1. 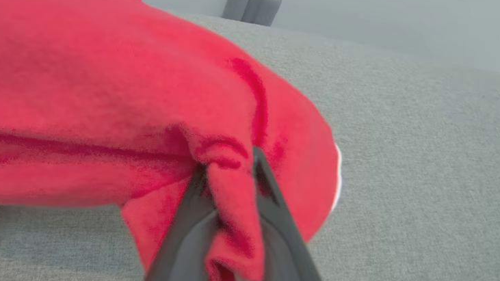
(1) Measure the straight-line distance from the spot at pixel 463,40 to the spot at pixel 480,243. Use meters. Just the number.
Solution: 0.733
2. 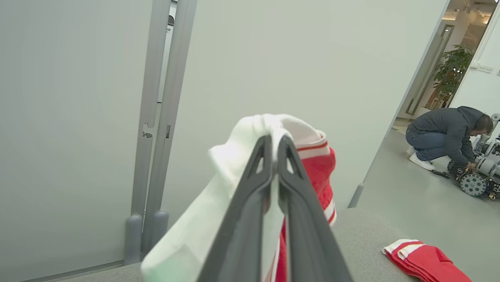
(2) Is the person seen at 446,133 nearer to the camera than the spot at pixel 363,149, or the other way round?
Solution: spot at pixel 363,149
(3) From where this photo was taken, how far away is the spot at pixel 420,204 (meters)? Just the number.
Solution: 1.849
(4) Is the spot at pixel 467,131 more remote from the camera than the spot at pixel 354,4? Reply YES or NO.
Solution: YES
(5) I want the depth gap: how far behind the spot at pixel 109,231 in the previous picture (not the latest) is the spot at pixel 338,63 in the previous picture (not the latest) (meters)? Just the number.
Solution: 0.188
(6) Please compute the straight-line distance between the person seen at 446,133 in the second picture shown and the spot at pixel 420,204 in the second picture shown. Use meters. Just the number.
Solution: 1.036
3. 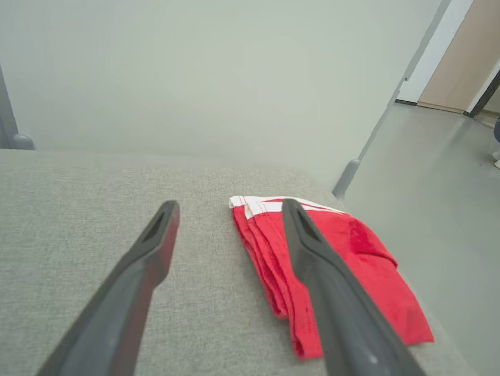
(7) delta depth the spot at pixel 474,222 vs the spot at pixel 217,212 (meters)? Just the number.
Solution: 1.174
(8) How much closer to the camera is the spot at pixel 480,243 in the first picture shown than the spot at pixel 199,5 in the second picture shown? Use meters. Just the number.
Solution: 0.193
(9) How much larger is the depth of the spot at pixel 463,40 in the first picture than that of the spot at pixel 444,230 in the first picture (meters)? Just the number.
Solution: 0.567
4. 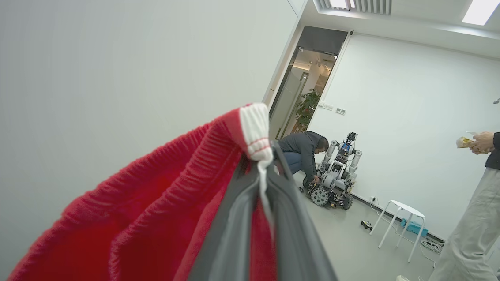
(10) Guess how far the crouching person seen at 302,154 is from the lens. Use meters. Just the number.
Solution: 2.817
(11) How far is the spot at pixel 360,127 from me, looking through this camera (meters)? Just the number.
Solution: 3.818
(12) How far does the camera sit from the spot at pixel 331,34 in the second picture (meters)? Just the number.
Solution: 0.687
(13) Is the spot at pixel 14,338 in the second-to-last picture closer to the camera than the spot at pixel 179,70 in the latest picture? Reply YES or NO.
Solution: YES
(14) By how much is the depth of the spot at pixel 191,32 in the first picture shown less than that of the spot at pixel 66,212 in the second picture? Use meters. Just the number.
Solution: 0.465
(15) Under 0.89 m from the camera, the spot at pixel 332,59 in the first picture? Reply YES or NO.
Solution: YES
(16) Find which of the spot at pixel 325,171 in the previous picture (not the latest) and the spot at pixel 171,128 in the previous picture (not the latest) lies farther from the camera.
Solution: spot at pixel 325,171 in the previous picture (not the latest)
